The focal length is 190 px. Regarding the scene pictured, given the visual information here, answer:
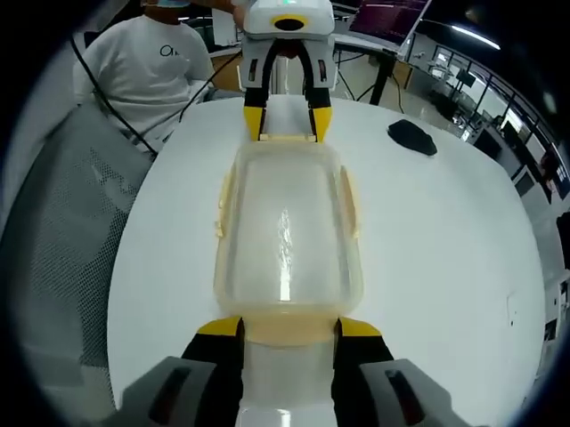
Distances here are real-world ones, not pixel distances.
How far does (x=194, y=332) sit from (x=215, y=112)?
13.70 inches

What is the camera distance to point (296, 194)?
0.17 metres

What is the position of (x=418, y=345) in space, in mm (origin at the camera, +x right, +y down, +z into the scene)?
(126, 113, 119)

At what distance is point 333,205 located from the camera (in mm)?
175

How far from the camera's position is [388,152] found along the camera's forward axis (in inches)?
9.48

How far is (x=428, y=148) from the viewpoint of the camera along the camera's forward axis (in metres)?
0.24

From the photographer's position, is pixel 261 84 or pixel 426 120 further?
pixel 426 120

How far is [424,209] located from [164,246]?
305 millimetres

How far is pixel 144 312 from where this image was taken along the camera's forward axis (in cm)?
12.7

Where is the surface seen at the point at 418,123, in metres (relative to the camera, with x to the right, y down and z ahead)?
(0.321, -0.254, 0.320)

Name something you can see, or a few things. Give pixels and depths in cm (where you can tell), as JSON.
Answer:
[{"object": "grey mesh chair", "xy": [62, 205]}, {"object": "black mouse", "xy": [412, 136], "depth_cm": 24.5}, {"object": "white shirt", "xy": [169, 62]}]

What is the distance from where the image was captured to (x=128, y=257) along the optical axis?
0.495 feet

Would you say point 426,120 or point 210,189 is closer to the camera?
point 210,189

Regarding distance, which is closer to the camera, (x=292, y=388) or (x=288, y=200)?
(x=292, y=388)

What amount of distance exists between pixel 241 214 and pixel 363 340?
13.1 cm

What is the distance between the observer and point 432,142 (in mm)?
240

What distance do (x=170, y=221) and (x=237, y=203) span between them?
0.08 metres

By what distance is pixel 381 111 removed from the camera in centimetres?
31.6
